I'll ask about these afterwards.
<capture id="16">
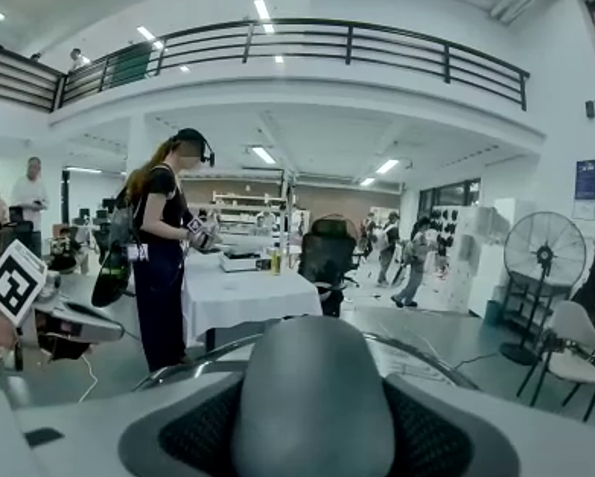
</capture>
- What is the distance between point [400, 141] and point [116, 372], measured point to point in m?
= 4.82
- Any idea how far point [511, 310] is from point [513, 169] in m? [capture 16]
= 2.11
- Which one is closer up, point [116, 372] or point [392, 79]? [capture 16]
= point [116, 372]
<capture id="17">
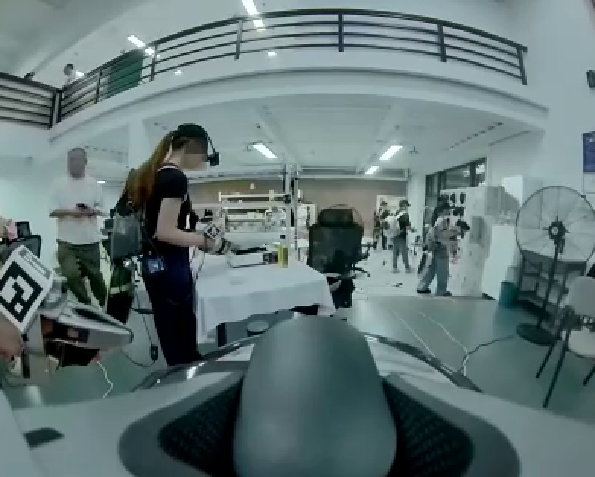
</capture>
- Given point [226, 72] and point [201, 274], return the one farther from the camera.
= point [226, 72]
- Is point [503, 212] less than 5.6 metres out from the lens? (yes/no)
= Yes
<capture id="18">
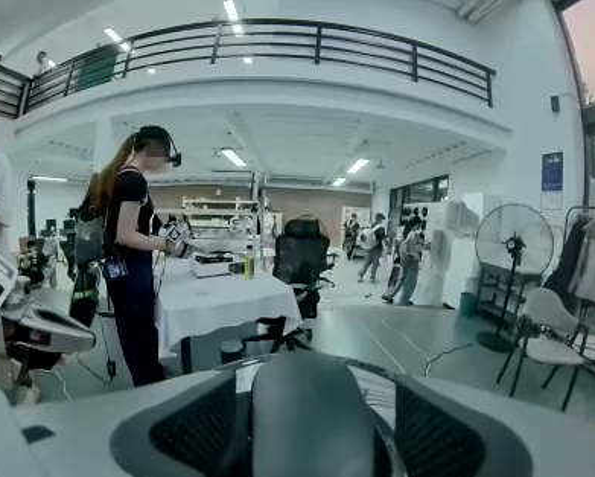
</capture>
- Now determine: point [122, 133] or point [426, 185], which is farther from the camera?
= point [426, 185]
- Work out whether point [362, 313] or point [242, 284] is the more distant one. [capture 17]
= point [362, 313]
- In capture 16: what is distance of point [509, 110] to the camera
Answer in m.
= 2.04
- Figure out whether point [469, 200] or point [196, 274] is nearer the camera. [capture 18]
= point [196, 274]
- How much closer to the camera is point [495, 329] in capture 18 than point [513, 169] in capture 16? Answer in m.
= 0.58
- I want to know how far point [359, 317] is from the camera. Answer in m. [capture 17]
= 2.24
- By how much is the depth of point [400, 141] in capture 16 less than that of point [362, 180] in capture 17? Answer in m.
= 2.00
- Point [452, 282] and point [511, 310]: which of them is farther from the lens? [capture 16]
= point [452, 282]
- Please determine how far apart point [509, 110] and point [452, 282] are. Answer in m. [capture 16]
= 2.77
